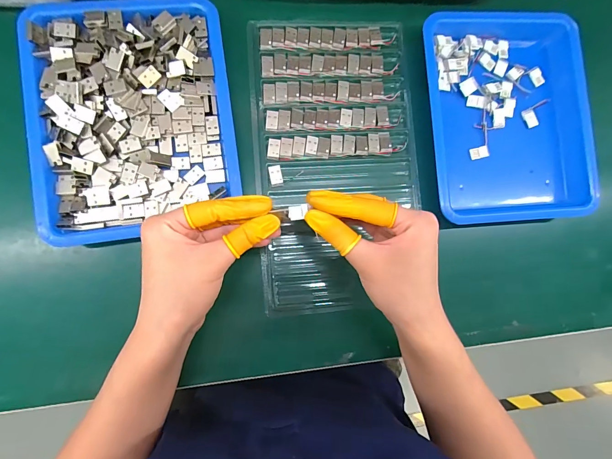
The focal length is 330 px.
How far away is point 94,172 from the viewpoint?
29.2cm

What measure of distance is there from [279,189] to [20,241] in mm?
245

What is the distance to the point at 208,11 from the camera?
1.025 feet

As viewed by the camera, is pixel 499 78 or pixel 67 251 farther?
pixel 499 78

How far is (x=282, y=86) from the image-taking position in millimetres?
331

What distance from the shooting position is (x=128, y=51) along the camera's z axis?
295mm

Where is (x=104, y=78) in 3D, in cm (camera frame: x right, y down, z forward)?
(-17.6, -13.2, 29.0)

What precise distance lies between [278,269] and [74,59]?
0.260 m

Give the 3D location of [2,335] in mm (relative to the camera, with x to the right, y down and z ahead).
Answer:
(-271, 95, 296)

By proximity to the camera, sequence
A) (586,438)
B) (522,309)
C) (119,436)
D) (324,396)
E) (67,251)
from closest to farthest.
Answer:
(119,436) → (324,396) → (67,251) → (522,309) → (586,438)

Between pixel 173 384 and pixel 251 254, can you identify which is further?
pixel 251 254

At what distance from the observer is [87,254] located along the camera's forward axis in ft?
1.019

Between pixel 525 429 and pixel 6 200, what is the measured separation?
225.4 cm

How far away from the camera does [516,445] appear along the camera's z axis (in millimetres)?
280

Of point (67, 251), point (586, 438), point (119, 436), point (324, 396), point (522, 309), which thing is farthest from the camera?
point (586, 438)

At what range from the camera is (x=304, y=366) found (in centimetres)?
32.3

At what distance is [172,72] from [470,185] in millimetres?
316

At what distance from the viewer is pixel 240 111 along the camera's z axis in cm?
33.5

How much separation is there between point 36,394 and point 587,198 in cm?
56.0

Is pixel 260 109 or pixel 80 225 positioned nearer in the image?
pixel 80 225

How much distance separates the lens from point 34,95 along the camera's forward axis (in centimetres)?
28.9

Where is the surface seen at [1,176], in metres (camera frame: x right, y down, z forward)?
(-0.285, -0.050, 0.311)

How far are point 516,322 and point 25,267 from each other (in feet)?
1.588
